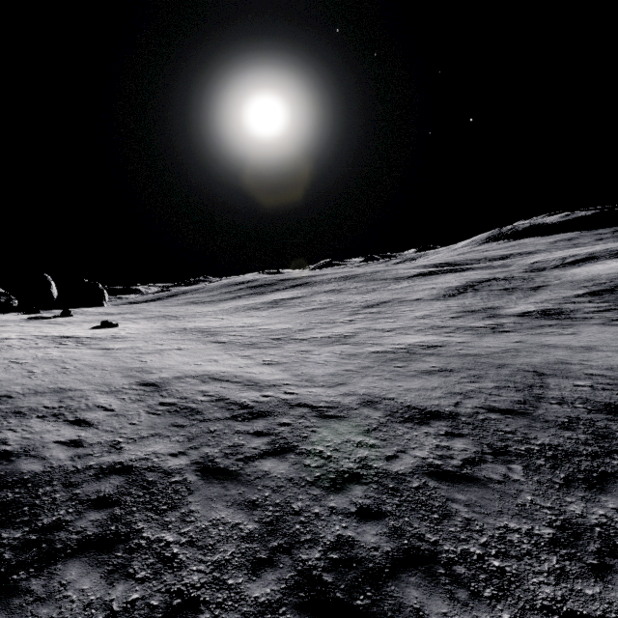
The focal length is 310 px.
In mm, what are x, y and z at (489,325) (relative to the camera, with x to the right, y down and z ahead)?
(11984, 1125, 20562)

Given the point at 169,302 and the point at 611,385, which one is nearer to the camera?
the point at 611,385

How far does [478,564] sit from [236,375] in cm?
1121

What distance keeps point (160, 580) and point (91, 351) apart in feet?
55.1

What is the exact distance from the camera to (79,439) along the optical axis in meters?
9.05

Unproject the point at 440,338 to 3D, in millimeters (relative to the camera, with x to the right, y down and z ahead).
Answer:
(8111, 1812, 19016)

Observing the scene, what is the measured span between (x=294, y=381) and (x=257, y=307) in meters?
34.7

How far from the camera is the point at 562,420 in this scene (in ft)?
31.2

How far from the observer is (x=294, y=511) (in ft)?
22.1

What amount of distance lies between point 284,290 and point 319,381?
2297 inches

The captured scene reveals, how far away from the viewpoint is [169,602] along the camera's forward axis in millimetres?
5004

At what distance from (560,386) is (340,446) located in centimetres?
900

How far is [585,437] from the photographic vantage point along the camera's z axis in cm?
862

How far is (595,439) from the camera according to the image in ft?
27.9

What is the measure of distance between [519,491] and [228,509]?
6.57 meters

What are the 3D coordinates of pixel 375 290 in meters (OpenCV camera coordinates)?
(10.43, -2.97, 48.72)

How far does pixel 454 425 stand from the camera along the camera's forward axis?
974cm

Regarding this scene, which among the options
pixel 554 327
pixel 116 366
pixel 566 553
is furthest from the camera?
pixel 554 327

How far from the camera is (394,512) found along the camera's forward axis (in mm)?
6625

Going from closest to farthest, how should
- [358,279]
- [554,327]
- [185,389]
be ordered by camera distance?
[185,389] → [554,327] → [358,279]

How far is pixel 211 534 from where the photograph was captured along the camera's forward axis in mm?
6215

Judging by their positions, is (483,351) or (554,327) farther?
(554,327)

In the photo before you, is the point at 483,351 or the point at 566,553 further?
the point at 483,351
